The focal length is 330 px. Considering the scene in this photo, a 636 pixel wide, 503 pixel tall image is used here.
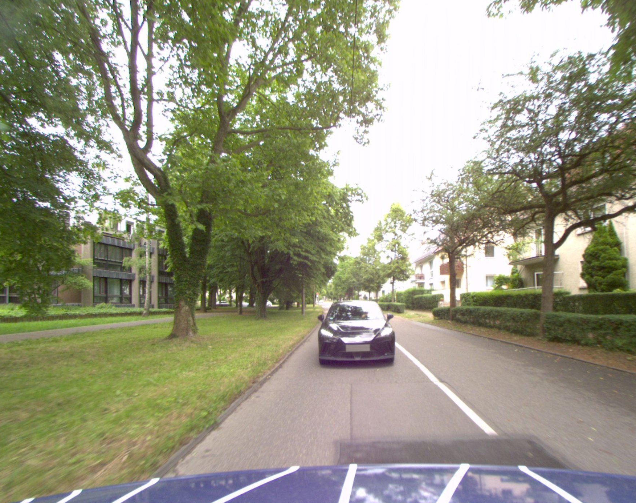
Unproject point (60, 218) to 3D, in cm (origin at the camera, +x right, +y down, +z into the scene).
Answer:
(-641, -74, 940)

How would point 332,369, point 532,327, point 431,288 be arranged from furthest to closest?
point 431,288, point 532,327, point 332,369

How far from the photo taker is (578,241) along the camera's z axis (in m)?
16.7

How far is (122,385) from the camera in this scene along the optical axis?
6613mm

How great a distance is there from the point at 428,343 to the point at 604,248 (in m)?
10.2

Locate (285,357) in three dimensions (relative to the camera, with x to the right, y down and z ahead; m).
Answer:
(-0.85, 2.95, 9.03)

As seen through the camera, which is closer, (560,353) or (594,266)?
(560,353)

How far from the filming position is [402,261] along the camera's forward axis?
3405 centimetres

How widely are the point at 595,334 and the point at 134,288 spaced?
38.4 m

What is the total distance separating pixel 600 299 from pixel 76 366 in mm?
17396

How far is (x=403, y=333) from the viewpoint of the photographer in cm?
1467

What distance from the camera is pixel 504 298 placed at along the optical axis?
1851 cm

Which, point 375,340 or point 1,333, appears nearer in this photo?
point 375,340

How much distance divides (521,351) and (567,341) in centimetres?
124

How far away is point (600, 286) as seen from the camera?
13688 millimetres

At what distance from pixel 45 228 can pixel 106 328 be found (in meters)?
11.3

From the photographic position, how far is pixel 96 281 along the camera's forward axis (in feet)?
108

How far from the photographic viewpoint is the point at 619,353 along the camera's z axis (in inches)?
270

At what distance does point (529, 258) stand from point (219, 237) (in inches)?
796

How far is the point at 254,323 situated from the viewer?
70.7 ft

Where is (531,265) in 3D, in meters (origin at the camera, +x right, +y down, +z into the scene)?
(14.36, 0.87, 20.67)

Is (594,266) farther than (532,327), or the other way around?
(594,266)

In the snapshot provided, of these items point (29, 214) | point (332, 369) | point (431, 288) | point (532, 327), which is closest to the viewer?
point (332, 369)
